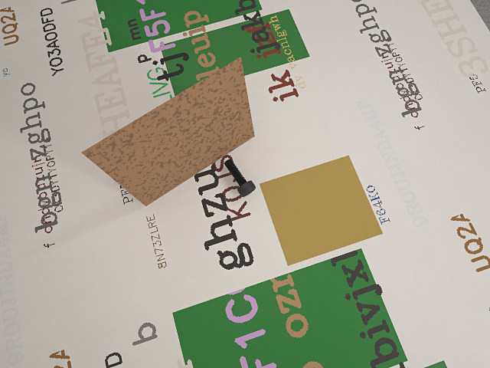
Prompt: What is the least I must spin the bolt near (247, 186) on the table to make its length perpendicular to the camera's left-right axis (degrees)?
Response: 31

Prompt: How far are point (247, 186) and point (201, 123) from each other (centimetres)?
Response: 7

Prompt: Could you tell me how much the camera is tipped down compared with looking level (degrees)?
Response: 75

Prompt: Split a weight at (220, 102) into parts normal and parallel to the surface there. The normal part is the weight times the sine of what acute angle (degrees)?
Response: 11

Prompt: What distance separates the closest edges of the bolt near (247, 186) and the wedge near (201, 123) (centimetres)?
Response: 1

